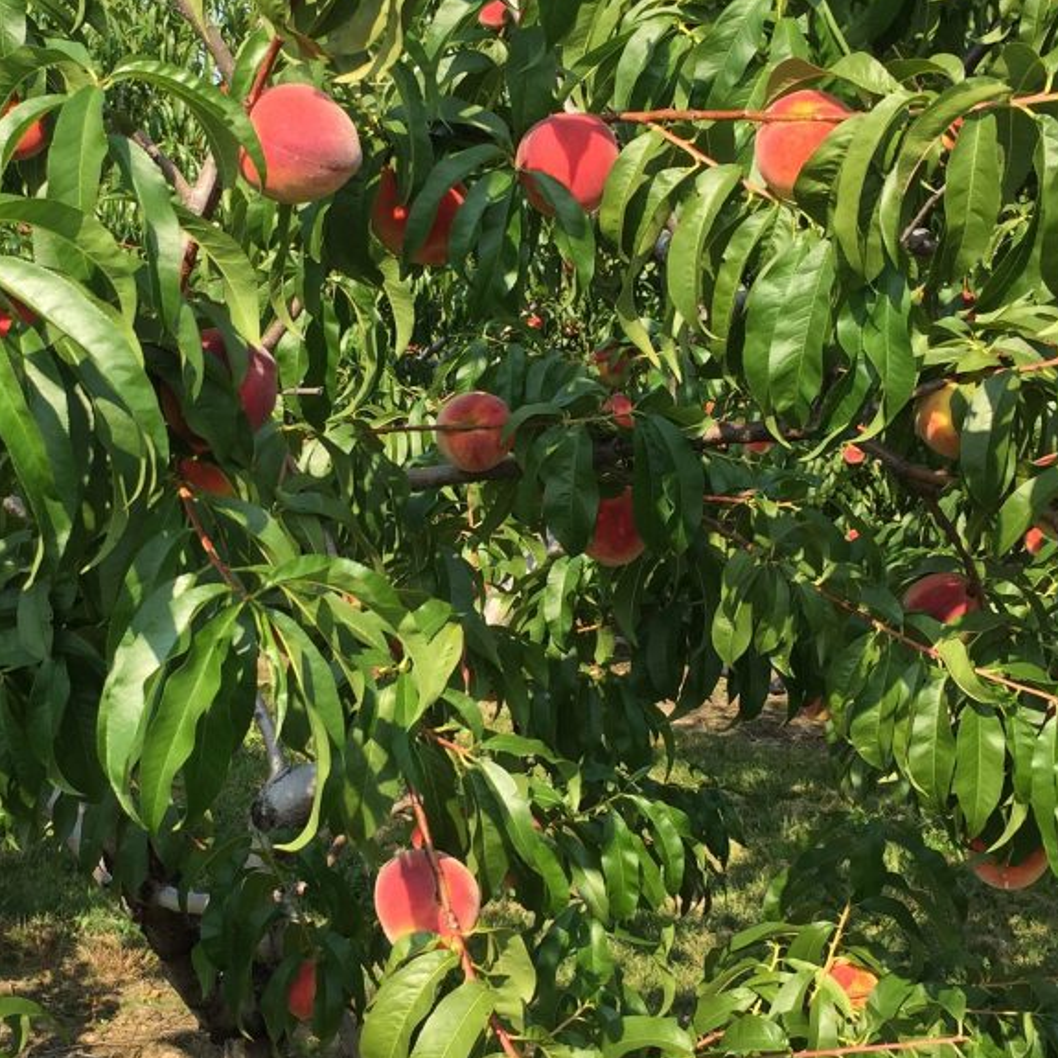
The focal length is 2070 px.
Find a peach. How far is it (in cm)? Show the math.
Pixel: (302, 144)
Endpoints: (291, 83), (311, 199)
Size in pixels = √((311 − 291)² + (199 − 83)²) = 118 px
True size ≈ 7.6 cm
Depth = focal length × true size / size in pixels = 2070 × 7.6 / 118 = 133.3 cm
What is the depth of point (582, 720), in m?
2.136
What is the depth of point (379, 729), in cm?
128.2
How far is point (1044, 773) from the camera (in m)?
1.604
